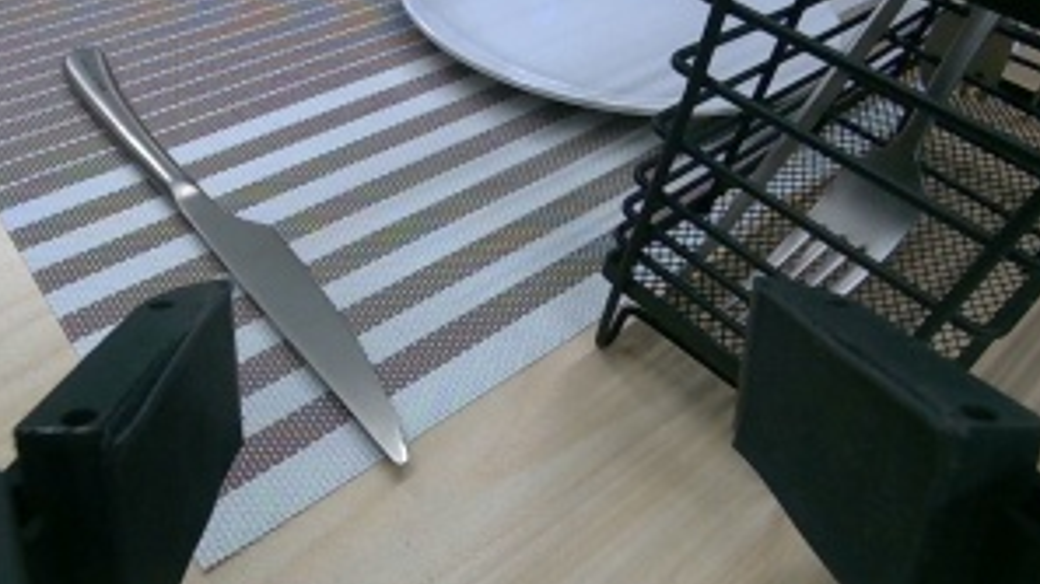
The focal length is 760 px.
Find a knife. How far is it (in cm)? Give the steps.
Pixel: (271, 274)
Edge pixels: (227, 266), (270, 229)
Size in the image = √((270 - 227)² + (266 - 229)²) = 57 px
Physical size ≈ 1.9 cm
Distance = focal length × physical size / size in the image = 760 × 1.9 / 57 = 25.3 cm
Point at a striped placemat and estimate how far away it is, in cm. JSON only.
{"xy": [435, 183], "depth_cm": 27.5}
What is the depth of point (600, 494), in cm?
19.4
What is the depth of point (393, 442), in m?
0.194
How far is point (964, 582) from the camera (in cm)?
6.8
